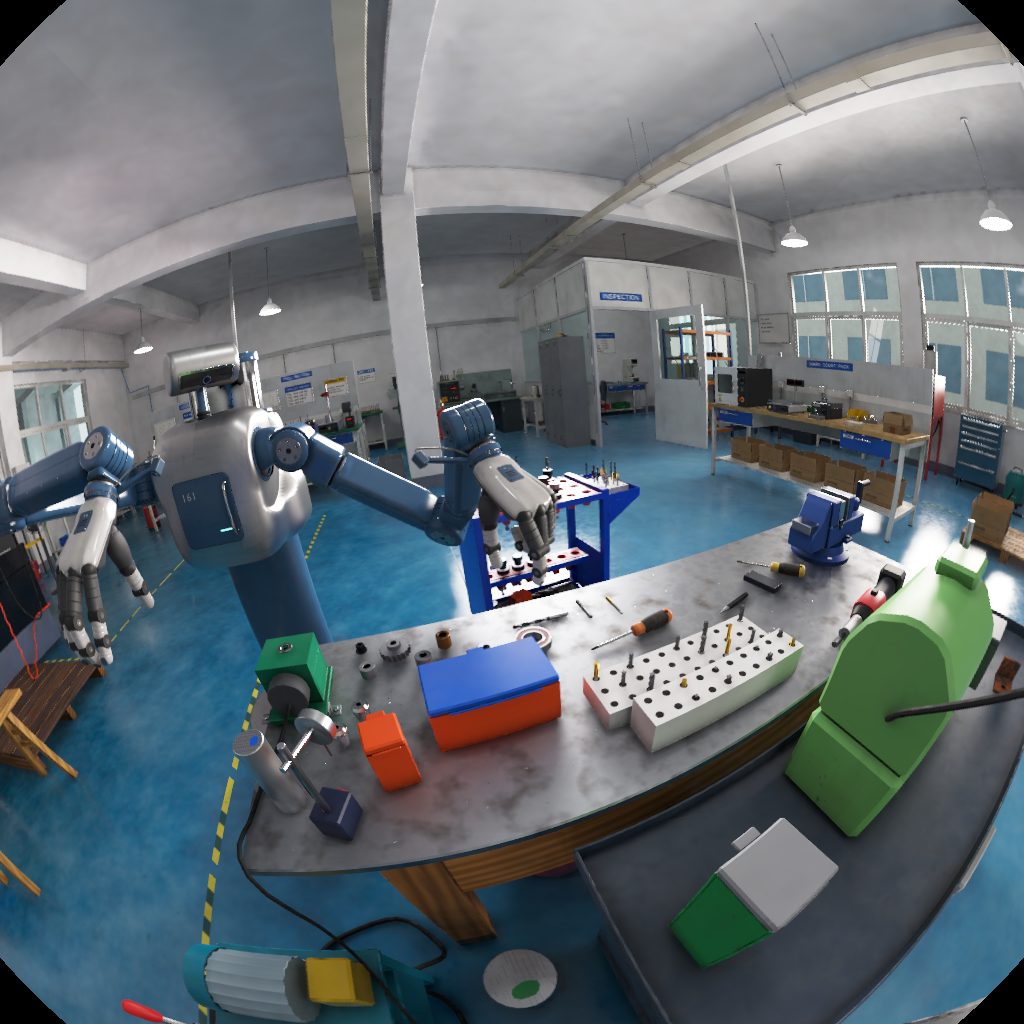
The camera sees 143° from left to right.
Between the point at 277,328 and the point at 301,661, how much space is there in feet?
30.13

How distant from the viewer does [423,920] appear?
72.6 centimetres

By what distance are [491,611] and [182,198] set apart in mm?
5623

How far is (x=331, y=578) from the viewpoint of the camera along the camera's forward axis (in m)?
2.88

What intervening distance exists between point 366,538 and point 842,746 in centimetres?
370.6

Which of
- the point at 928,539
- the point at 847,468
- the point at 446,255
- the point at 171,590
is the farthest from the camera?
the point at 446,255

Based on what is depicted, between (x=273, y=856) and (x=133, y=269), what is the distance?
641.0cm

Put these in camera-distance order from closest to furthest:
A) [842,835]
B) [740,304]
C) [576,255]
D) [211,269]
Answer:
1. [842,835]
2. [211,269]
3. [740,304]
4. [576,255]

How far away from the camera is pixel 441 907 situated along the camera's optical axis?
0.52m

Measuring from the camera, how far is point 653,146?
3375mm

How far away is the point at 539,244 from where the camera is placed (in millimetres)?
7671

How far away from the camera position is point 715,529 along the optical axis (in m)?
3.02

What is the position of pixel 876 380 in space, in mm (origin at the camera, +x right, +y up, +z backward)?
(3395, 1225, -2598)

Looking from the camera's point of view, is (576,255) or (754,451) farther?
(576,255)

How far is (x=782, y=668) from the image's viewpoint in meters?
0.58

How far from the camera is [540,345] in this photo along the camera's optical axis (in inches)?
261.70

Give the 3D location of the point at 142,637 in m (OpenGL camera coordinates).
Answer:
(-2.769, -0.941, -2.076)

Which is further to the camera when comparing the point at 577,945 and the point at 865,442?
the point at 865,442

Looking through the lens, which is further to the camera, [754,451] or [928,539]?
[754,451]

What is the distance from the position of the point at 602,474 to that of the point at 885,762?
1779 mm

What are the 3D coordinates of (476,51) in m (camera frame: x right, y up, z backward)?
(-0.284, 3.683, -1.749)

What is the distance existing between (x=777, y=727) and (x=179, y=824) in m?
2.00

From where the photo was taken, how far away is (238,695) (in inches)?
64.78
